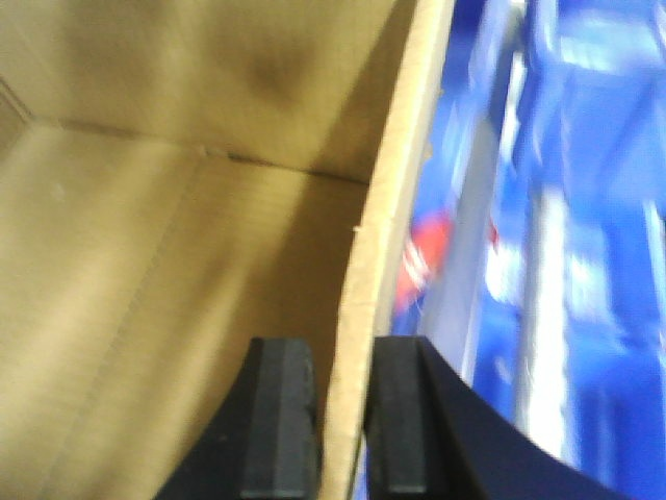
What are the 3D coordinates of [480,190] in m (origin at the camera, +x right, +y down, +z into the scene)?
(0.160, -0.047, 0.558)

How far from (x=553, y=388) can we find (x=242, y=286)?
31.6 cm

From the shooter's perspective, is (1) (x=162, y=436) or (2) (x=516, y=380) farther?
(2) (x=516, y=380)

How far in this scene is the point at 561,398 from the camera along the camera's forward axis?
1.514ft

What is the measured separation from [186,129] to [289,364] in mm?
284

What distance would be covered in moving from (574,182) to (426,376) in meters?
0.541

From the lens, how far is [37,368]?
29.2 cm

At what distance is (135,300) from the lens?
0.311 meters

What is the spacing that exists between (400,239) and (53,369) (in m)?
0.245

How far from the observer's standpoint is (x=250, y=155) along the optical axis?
1.168 feet

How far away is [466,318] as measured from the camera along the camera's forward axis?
45.4 centimetres

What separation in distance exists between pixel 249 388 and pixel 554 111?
1.658 feet

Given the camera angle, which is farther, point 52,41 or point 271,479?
point 52,41

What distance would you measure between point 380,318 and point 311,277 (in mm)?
206

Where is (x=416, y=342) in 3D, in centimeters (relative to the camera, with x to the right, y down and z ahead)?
(1.8, 2.3, 10.9)

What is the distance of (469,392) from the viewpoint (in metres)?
0.091

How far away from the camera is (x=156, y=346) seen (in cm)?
29.7

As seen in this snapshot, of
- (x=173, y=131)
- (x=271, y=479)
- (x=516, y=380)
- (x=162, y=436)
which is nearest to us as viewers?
(x=271, y=479)

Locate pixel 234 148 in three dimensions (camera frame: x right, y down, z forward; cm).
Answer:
(-6.7, -5.8, 35.4)

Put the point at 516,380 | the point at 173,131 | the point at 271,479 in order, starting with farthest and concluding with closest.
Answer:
1. the point at 516,380
2. the point at 173,131
3. the point at 271,479

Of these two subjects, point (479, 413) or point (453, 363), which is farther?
point (453, 363)

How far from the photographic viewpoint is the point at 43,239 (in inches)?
13.01

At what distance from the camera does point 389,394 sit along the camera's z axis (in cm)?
9.6
